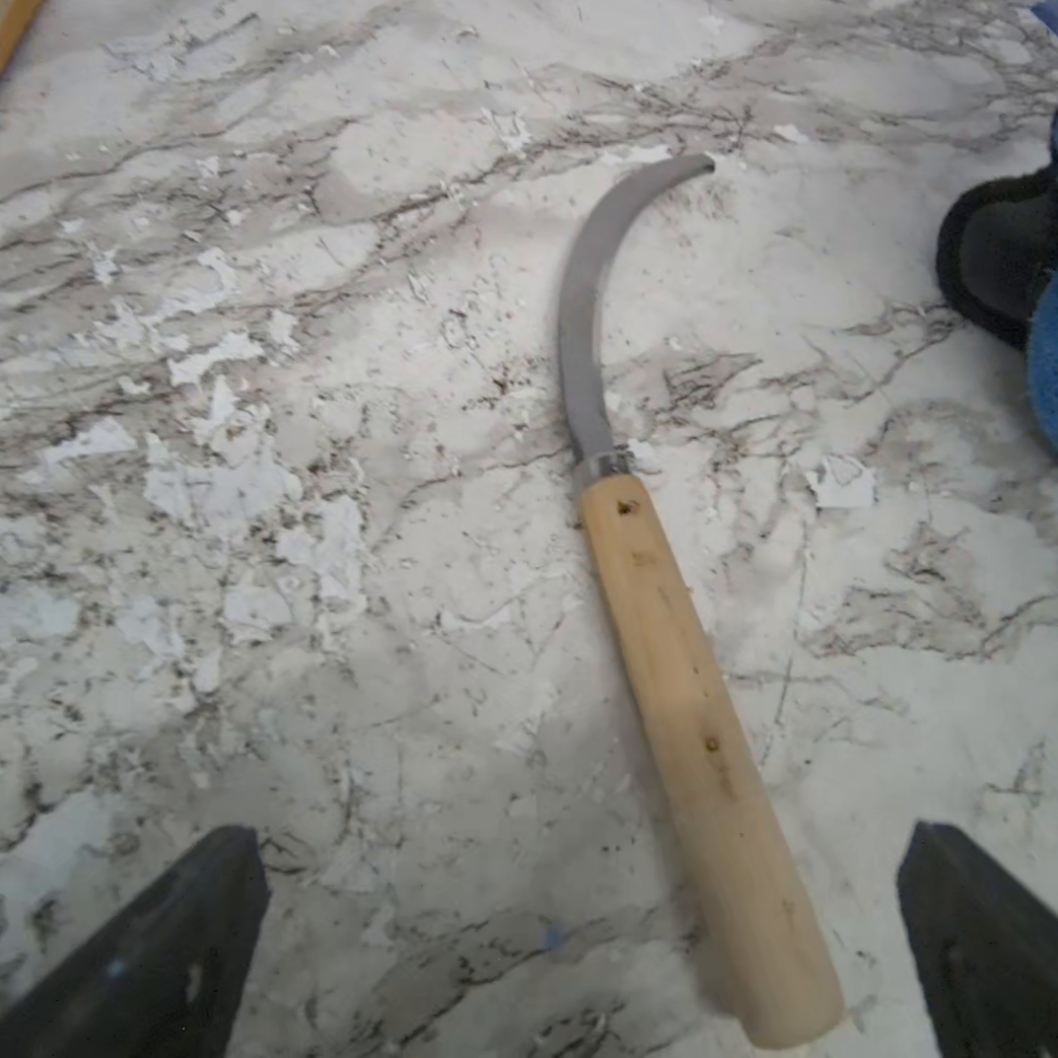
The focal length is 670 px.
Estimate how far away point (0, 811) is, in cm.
14.9
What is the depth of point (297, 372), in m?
0.210
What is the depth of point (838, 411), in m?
0.238
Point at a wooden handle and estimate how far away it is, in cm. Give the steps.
Pixel: (740, 863)
Opposite edges: (661, 775), (747, 745)
Apparent size = sqrt((747 - 661)^2 + (775 - 745)^2) = 91 px
Real size: about 2.1 cm
Depth = focal length * real size / apparent size = 670 * 2.1 / 91 = 15.5 cm
